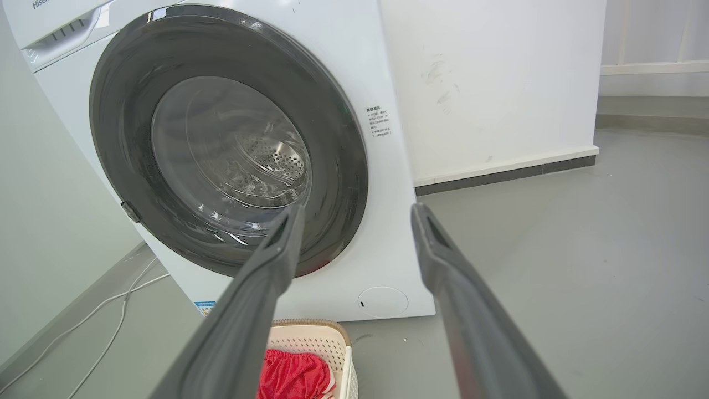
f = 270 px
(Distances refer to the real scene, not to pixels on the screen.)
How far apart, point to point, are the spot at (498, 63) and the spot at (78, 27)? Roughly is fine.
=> Approximately 104 cm.
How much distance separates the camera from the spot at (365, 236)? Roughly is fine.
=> Its depth is about 54 cm.
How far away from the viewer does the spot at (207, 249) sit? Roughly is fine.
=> It's about 57 cm away.
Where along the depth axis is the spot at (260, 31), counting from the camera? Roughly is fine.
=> 34 cm, roughly.
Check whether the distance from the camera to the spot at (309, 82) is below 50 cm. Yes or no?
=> Yes.
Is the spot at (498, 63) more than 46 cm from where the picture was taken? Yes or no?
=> Yes.
